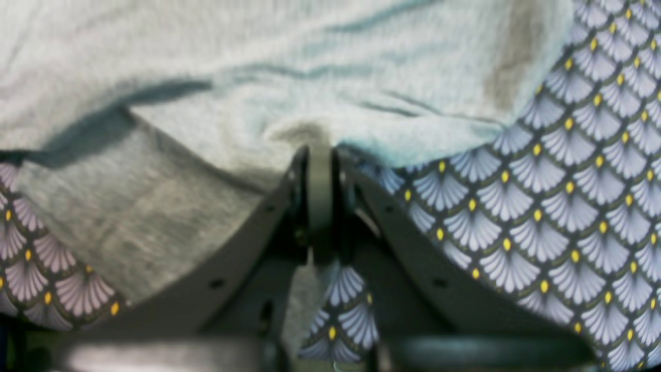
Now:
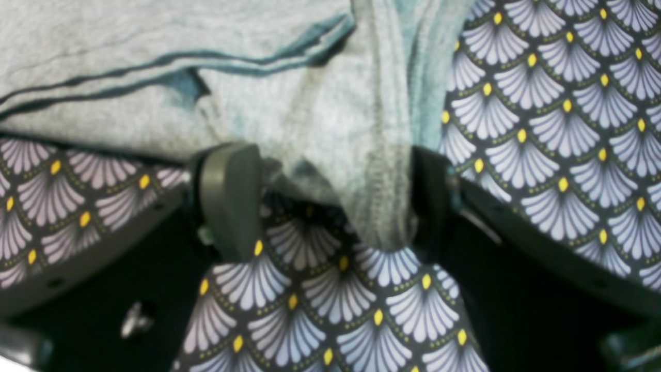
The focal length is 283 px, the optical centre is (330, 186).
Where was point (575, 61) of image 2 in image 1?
out of view
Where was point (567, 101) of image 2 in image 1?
out of view
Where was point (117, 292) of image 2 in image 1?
on the gripper
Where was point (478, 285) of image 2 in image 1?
on the gripper
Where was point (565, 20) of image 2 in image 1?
out of view
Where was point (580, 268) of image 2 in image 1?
on the gripper
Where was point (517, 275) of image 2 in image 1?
on the gripper
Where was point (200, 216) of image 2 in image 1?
on the gripper
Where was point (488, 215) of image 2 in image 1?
on the gripper
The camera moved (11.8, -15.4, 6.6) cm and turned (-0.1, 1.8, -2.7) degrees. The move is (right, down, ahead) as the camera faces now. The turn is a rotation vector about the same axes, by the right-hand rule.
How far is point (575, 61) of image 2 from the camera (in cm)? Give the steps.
Match in image 1: out of view, so can't triangulate
Depth by eye ≈ 14.6 cm
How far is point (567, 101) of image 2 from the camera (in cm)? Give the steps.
Match in image 1: out of view, so can't triangulate
Depth by eye ≈ 14.2 cm
